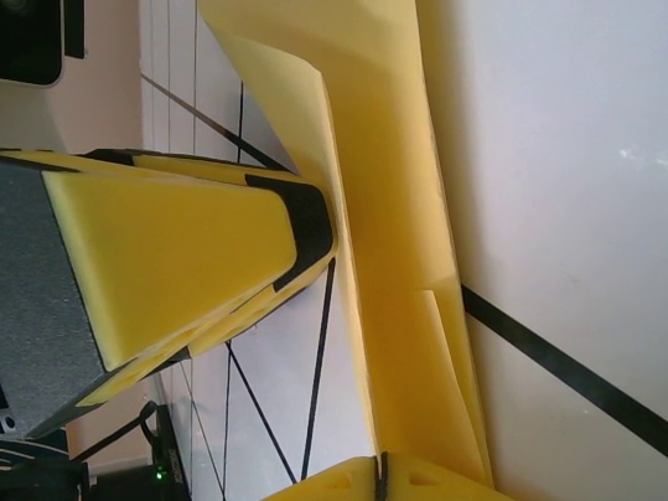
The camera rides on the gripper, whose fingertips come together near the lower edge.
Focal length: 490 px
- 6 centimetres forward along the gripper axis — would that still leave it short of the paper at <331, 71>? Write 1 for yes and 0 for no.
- 0
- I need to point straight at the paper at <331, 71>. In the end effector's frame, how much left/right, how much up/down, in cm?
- Left: 1.0 centimetres and up: 7.0 centimetres
